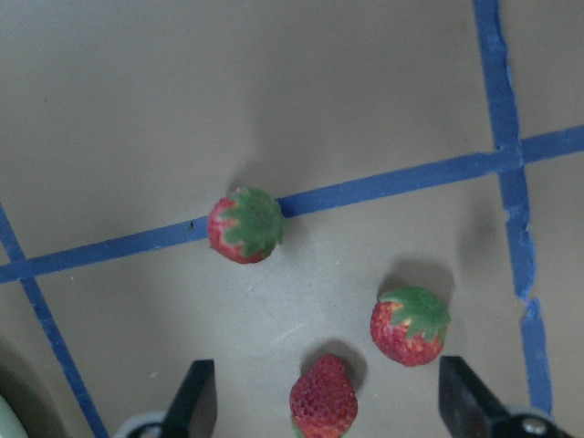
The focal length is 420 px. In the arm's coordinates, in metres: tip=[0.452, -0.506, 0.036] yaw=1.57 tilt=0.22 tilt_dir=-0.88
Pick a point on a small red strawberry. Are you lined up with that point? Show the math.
Small red strawberry: pixel (246, 223)
Spot straight below the gripper: (334, 322)
Error right in the picture ≈ -0.031 m
Error up in the picture ≈ 0.055 m
Picture right, in the arm's axes = (cos(yaw), sin(yaw)) = (cos(1.57), sin(1.57)) = (0.001, 1.000)
Picture up, in the arm's axes = (-sin(yaw), cos(yaw)) = (-1.000, 0.001)
Move = error right · picture right + error up · picture up = -0.031 · (0.001, 1.000) + 0.055 · (-1.000, 0.001) = (-0.055, -0.031) m
Target = tip + move = (0.452, -0.506) + (-0.055, -0.031) = (0.397, -0.537) m
Distance to move = √((-0.055)² + (-0.031)²) = 0.063 m
Lined up (within 0.02 m)? 0.063 ≥ 0.02, so no
